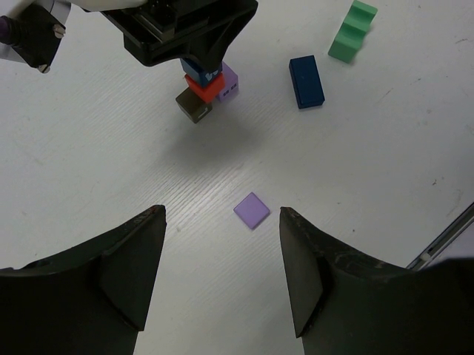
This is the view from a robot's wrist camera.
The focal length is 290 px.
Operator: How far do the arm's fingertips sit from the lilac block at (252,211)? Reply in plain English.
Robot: It measures 18.1 cm.
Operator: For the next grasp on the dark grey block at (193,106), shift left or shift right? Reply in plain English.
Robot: left
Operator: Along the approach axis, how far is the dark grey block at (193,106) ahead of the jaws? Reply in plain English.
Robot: Close to 19.1 cm.
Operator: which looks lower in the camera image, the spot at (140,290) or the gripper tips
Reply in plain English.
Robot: In the camera image, the spot at (140,290) appears lower than the gripper tips.
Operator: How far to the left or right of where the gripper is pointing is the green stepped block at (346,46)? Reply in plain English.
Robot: It's 13.7 cm to the right.
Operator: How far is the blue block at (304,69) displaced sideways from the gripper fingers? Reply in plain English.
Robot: Around 9.0 cm to the right.
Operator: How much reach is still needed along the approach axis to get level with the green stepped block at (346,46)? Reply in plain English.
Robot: That'd be 25.2 cm.
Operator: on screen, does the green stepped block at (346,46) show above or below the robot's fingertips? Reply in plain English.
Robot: The green stepped block at (346,46) appears above the robot's fingertips in the picture.
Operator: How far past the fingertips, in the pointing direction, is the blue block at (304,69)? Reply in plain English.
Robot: Approximately 24.0 cm.
